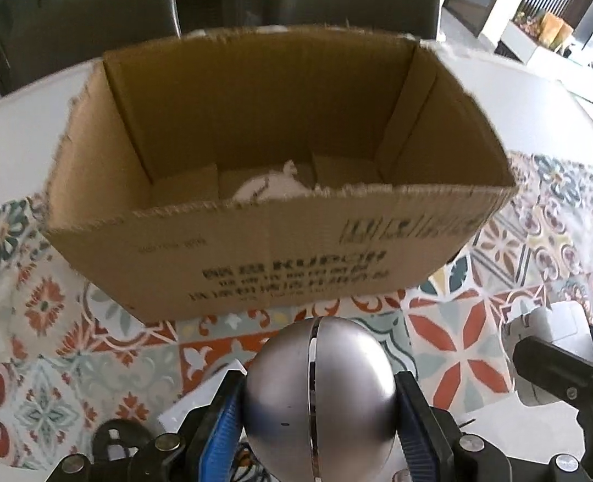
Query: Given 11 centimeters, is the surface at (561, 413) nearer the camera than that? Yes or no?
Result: no
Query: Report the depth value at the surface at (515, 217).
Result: Looks like 33.0 centimeters.
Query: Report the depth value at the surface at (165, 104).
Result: Close to 23.0 centimeters.
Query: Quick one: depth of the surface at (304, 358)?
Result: The camera is 9.4 centimeters from the surface at (304, 358).
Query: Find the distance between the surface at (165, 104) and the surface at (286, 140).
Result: It comes to 11.1 centimeters.
